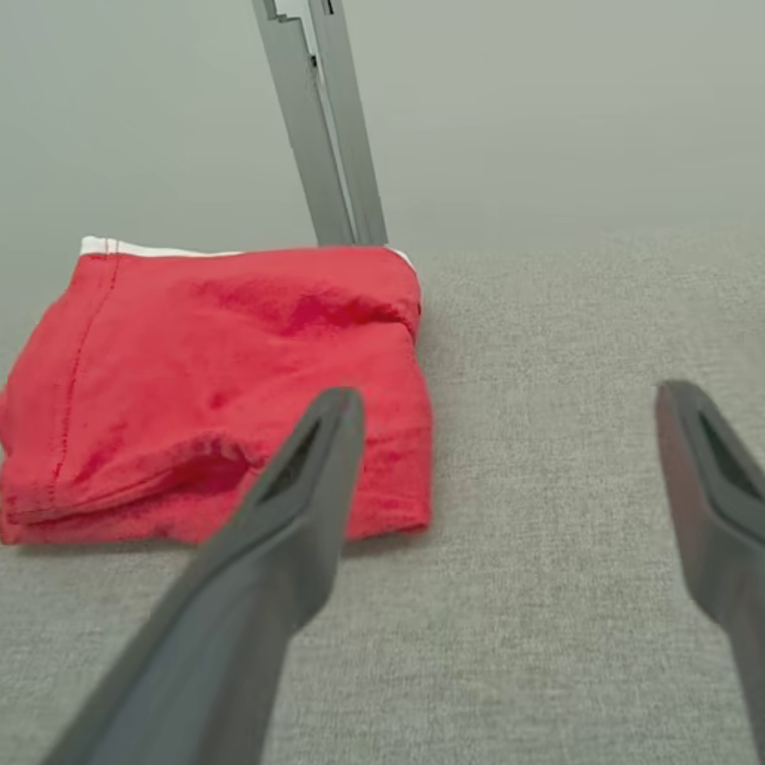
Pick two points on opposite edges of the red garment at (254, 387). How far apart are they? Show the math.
Physical size ≈ 15.4 cm
Opposite edges: (1, 391), (423, 386)
Size in pixels = √((423 − 1)² + (391 − 386)²) = 422 px
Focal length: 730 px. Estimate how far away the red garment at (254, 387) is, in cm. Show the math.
Depth = focal length × physical size / size in pixels = 730 × 15.4 / 422 = 26.6 cm
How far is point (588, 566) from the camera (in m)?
0.232
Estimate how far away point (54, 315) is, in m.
0.304
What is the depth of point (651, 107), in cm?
70.3
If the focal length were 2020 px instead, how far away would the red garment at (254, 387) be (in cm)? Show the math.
Depth = focal length × physical size / size in pixels = 2020 × 15.4 / 422 = 73.7 cm
